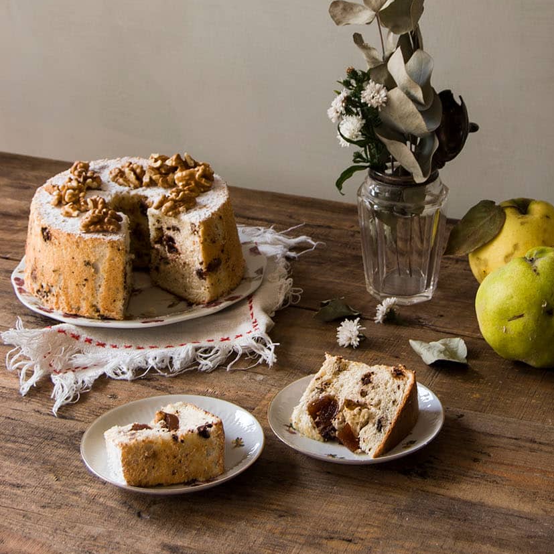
**Judge whether the dark seed pod in vase near <451, 129> lies more than 0.88 meters away from the camera. (yes/no)**
yes

**Could you check if the spot at pixel <307, 266> is closer to the camera than 3 meters? (yes/no)**
yes

**What distance separates the small white plate near <152, 299> from the dark seed pod in vase near <451, 129>? Give it in m.**
about 0.32 meters

**which one closer to camera, the spot at pixel <295, 442> or the small white plate near <152, 299>?**
the spot at pixel <295, 442>

**How far are the spot at pixel <295, 442> and the round cake near <130, 233> from each other? Give it in m.**
about 0.32 meters

